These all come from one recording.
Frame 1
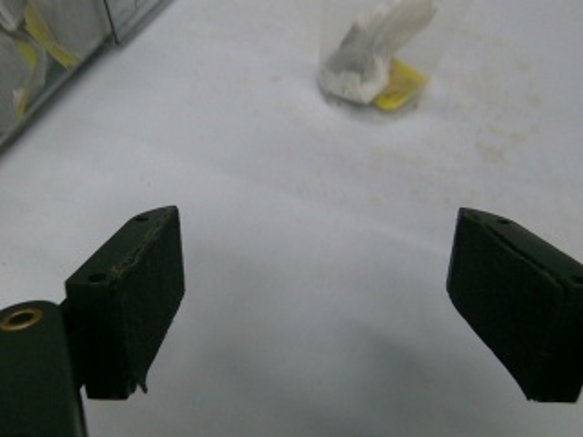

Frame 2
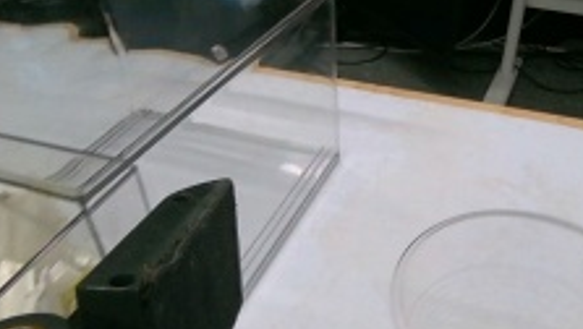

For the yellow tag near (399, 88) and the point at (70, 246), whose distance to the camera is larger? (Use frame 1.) the yellow tag near (399, 88)
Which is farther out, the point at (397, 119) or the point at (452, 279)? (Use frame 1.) the point at (397, 119)
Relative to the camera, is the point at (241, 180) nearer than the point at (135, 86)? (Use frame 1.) yes
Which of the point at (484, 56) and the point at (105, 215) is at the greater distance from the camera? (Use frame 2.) the point at (484, 56)
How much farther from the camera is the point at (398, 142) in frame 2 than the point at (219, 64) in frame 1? 7.0in
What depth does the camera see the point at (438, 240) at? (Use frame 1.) 5.7in
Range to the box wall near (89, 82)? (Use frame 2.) 14.6in
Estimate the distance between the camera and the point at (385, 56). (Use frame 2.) 77.7in
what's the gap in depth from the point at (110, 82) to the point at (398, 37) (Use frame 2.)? 61.9in
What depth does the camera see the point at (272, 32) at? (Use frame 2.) 9.7in
